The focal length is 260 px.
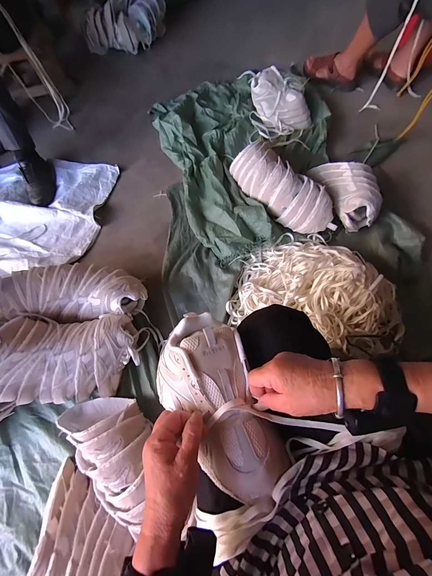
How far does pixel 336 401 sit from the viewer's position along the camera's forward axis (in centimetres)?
27.6

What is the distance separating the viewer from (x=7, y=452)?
75.0 cm

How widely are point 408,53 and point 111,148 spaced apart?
1.34m

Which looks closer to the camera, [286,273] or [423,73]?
[286,273]

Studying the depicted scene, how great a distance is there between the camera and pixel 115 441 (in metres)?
0.56

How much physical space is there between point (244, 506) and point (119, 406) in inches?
19.62

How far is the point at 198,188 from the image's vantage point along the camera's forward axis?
3.402 feet

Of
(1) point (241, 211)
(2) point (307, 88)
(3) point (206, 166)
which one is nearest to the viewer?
(1) point (241, 211)

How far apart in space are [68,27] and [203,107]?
1072 millimetres

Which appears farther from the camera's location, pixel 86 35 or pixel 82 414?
pixel 86 35

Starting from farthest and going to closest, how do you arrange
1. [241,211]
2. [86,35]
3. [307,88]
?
[86,35] > [307,88] > [241,211]

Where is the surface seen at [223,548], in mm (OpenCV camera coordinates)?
(10, 315, 318)

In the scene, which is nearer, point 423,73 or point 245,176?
point 245,176

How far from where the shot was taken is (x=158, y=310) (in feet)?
2.81

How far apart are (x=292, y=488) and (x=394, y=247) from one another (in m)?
0.85

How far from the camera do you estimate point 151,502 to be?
0.895ft

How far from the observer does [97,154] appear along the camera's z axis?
1.24 meters

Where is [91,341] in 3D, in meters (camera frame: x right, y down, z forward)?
(-0.333, 0.143, 0.700)

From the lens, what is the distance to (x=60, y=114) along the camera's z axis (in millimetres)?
1360

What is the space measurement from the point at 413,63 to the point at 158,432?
5.350ft

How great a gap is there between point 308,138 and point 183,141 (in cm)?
53.7

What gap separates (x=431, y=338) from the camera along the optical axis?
77.9cm

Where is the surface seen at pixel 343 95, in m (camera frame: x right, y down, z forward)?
(0.591, -0.895, 1.218)
